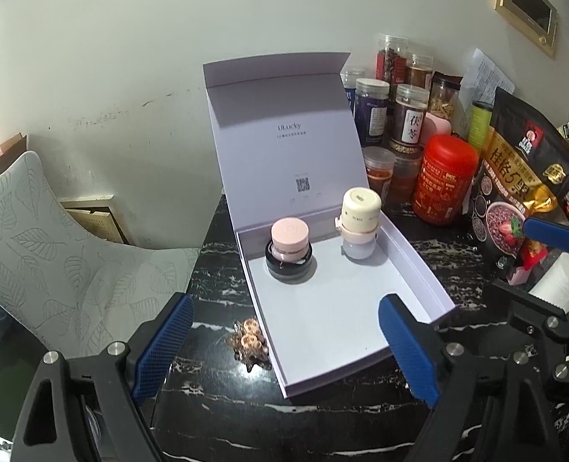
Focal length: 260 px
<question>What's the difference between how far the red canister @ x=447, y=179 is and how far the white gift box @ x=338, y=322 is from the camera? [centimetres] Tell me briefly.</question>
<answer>4.7 cm farther.</answer>
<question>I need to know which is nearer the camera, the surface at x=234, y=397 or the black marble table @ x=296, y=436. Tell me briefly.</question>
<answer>The black marble table @ x=296, y=436.</answer>
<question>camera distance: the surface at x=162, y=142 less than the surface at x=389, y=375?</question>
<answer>No</answer>
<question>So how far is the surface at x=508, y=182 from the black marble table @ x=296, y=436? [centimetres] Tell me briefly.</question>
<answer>Around 46.5 cm.</answer>
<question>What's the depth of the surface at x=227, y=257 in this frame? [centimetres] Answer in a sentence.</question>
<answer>The depth is 40.2 cm.</answer>
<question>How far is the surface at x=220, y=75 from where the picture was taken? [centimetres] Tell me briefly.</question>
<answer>Looks like 31.2 cm.</answer>
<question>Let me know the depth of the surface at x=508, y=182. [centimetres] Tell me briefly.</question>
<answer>Around 29.6 cm.</answer>
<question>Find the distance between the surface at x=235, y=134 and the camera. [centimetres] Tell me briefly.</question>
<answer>Depth: 34.7 cm.</answer>
